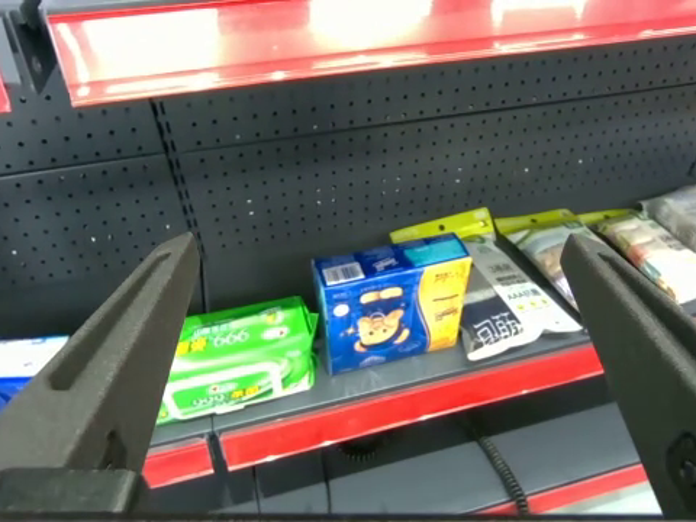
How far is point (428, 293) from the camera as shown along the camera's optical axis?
501 mm

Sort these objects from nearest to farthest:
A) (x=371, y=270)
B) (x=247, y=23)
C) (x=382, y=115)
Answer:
(x=247, y=23) < (x=371, y=270) < (x=382, y=115)

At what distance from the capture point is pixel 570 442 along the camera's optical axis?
88.6 centimetres

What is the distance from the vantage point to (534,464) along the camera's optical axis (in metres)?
0.862

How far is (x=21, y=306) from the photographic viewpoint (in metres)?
0.642

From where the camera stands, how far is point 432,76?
1.880 feet

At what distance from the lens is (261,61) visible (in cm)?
24.1

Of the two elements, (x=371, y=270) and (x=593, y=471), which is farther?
(x=593, y=471)

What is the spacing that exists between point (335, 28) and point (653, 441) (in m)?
0.226

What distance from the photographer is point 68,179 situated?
1.785 ft

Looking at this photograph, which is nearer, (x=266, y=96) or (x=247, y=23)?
(x=247, y=23)

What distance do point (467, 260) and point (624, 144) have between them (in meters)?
0.419

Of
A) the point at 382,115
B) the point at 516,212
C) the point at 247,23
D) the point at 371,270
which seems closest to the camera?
the point at 247,23

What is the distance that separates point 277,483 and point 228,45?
0.785m

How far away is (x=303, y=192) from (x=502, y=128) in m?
0.284

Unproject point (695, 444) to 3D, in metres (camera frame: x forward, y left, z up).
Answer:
(0.079, -0.059, -0.031)

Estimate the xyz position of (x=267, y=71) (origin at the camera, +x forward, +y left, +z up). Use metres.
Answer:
(0.244, 0.041, 0.097)

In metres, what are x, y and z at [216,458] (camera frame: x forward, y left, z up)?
(0.512, 0.144, -0.216)

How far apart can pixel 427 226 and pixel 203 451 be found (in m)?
0.419

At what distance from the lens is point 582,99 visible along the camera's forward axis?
650 mm

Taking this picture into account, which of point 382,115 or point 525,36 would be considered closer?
point 525,36

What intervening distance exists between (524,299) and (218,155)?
1.352 feet

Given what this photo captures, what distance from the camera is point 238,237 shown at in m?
0.664
